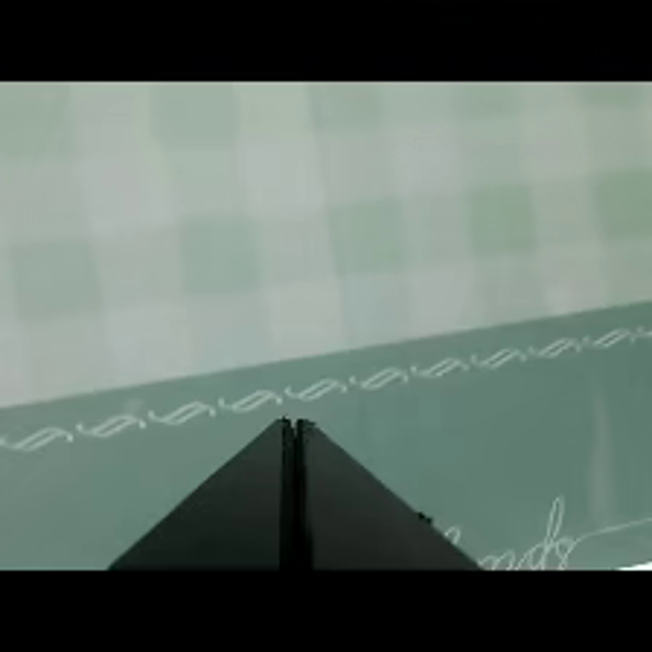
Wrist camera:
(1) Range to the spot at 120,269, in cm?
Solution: Roughly 34.4 cm.
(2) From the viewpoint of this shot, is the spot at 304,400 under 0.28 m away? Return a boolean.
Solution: False
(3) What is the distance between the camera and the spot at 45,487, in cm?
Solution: Roughly 34.2 cm.
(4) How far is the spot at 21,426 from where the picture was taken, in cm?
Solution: Roughly 33.8 cm.
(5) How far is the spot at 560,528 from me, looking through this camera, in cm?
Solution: Roughly 40.1 cm.
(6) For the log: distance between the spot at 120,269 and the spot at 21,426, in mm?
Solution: Roughly 90 mm.
